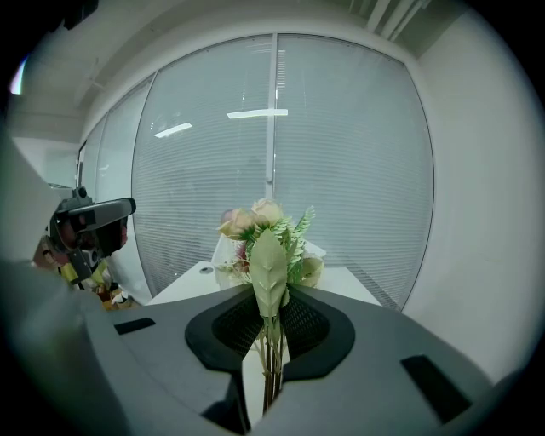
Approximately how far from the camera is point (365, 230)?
568 mm

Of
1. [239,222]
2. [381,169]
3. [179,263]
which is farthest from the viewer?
[179,263]

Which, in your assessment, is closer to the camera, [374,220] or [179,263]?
[374,220]

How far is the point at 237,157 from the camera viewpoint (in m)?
0.584

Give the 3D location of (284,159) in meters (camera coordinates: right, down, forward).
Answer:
(0.056, -0.275, 0.567)

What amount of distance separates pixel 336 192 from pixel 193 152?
0.773 meters

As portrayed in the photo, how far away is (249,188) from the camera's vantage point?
0.603m

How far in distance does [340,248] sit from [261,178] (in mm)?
519

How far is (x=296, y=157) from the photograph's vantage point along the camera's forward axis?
560mm

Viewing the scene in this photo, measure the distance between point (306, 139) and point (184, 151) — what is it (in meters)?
0.665

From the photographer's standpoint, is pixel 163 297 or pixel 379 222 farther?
pixel 379 222

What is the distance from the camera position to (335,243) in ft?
1.955

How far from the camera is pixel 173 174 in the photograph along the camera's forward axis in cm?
61.8

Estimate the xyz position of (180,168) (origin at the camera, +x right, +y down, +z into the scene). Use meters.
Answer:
(-0.521, -0.286, 0.610)

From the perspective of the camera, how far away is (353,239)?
0.582 meters

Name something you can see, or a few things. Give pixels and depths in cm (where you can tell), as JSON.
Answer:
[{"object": "blooms", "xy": [250, 220], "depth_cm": 11.7}, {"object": "stems", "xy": [269, 367]}]

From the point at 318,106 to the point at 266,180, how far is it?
0.469m

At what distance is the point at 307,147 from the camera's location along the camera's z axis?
0.547 m
